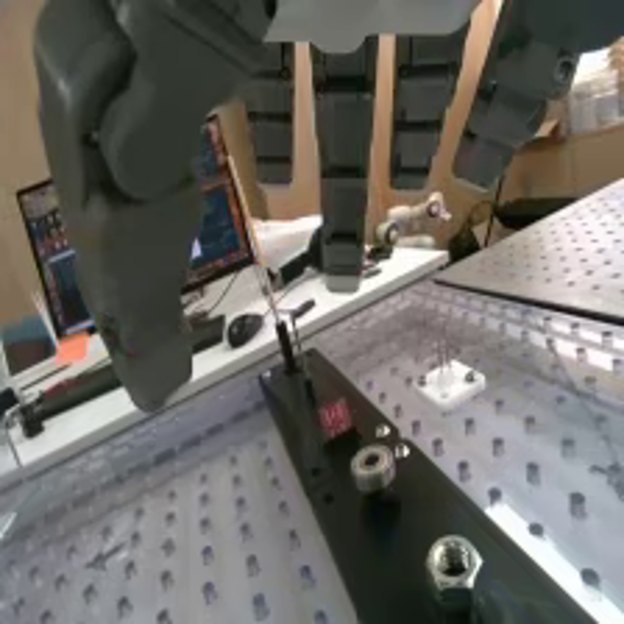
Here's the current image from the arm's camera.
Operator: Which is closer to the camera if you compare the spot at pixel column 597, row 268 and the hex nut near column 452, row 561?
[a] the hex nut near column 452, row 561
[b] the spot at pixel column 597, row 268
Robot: [a]
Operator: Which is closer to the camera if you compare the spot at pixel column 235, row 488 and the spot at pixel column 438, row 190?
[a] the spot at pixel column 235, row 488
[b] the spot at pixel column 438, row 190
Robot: [a]
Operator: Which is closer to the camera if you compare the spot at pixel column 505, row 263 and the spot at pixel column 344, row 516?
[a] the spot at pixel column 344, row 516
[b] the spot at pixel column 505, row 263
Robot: [a]
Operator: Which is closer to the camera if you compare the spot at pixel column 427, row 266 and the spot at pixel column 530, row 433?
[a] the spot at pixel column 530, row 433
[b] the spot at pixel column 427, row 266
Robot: [a]
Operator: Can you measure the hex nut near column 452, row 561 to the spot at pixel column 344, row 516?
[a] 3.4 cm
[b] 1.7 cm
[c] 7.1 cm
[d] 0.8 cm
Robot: [c]
